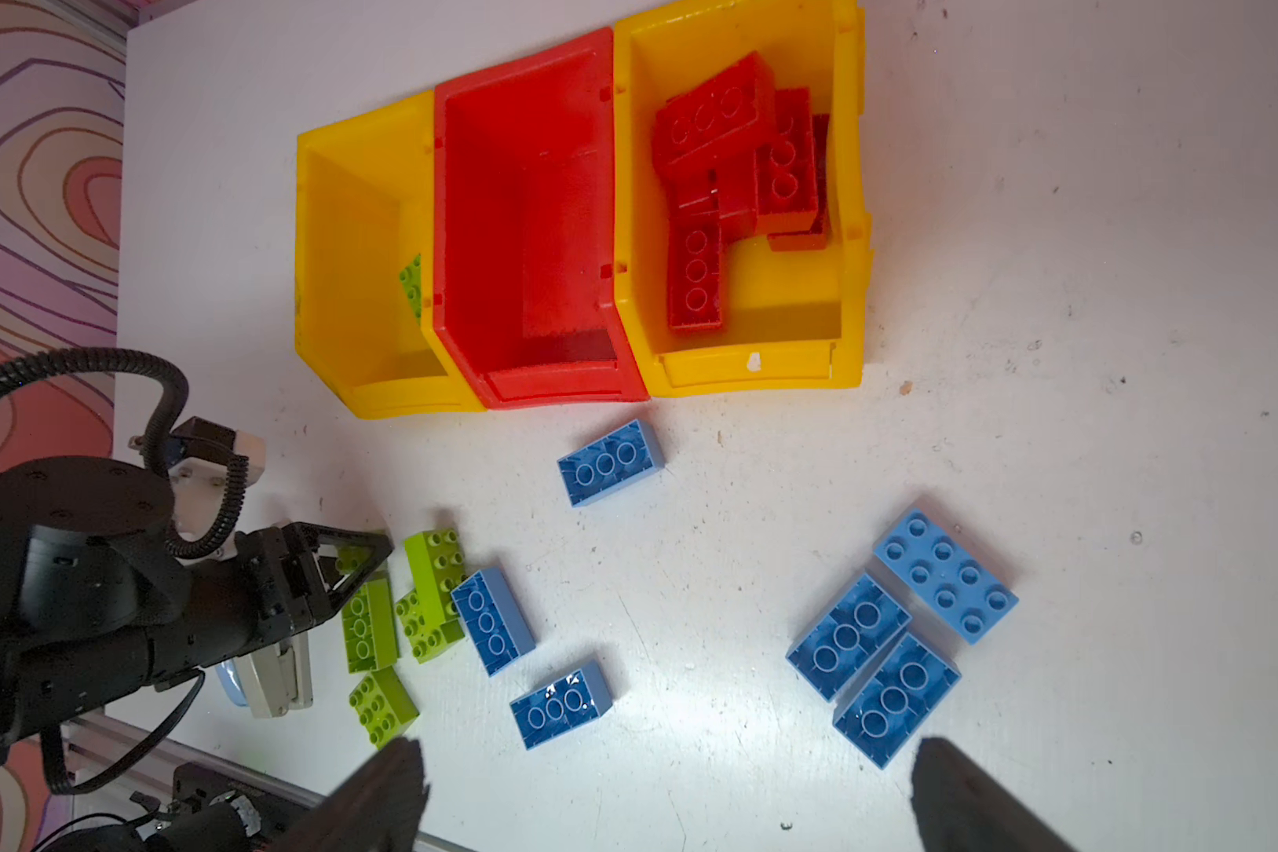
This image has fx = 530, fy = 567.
(1) For a person standing opposite the camera and facing it, which side of the blue brick at pixel (x=965, y=594) is the green brick at pixel (x=369, y=608) on from their point of view, left or right?
Solution: Right.
(2) If the green brick at pixel (x=369, y=608) gets picked up only if it is not farther from the camera than the blue brick at pixel (x=965, y=594), does the green brick at pixel (x=369, y=608) get picked up?
Solution: No.
(3) Which way would a fan aimed from the green brick at pixel (x=369, y=608) at the blue brick at pixel (x=965, y=594) push the air, right or left as seen by the camera?
Solution: Right.
